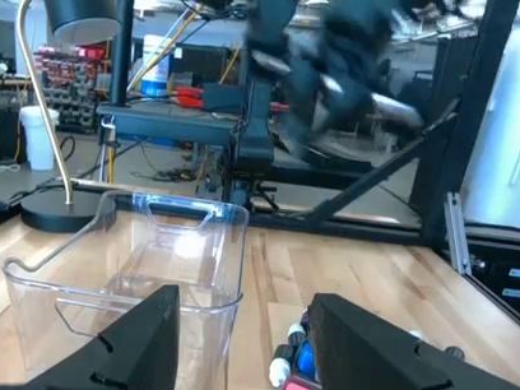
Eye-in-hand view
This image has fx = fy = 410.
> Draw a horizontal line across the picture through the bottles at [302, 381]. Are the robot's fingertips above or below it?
In the picture, the robot's fingertips are above the bottles at [302, 381].
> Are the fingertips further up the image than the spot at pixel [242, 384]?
Yes.
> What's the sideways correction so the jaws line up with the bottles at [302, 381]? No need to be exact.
It comes to 6 cm to the right.
